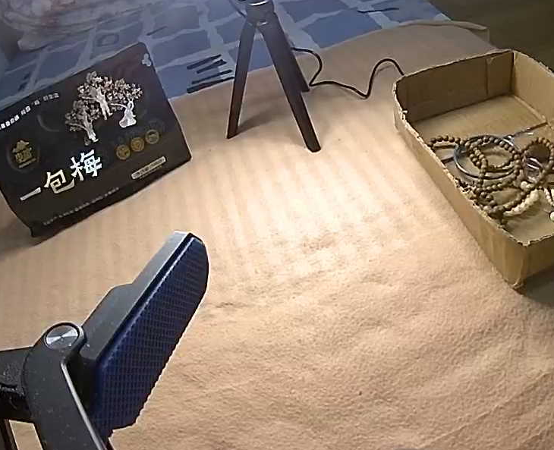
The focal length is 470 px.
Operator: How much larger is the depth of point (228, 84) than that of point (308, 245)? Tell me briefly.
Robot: Measured from the camera, point (228, 84) sits behind point (308, 245) by 25.1 centimeters.
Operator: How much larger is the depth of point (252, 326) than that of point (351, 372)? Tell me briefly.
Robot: Measured from the camera, point (252, 326) sits behind point (351, 372) by 5.2 centimeters.
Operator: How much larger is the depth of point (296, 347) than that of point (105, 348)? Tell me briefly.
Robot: Measured from the camera, point (296, 347) sits behind point (105, 348) by 28.1 centimeters.
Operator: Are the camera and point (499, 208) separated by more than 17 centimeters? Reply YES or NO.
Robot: YES
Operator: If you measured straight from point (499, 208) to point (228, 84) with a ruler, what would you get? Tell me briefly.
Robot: Measured point to point, point (499, 208) and point (228, 84) are 46.0 centimeters apart.
